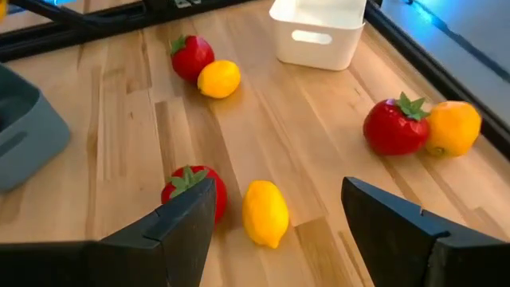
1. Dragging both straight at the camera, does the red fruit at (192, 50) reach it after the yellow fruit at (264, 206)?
yes
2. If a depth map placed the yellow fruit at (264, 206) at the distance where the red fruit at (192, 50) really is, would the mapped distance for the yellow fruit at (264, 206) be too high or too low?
too high
